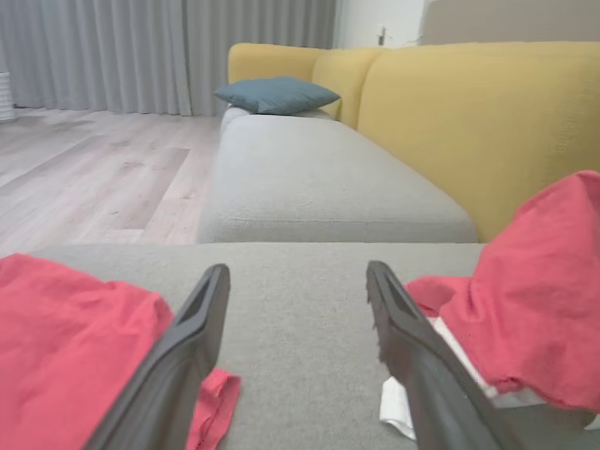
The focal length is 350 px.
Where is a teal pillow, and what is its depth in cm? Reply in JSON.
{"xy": [281, 95], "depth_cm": 163.3}
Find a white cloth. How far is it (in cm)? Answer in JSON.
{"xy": [395, 405], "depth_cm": 23.9}
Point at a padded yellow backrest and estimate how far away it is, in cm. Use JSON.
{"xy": [499, 116], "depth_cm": 71.3}
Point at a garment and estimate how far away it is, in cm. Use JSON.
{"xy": [25, 346], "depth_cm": 22.9}
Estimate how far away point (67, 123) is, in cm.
279.5
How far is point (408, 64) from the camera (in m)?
1.166
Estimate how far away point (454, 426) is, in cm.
6.0
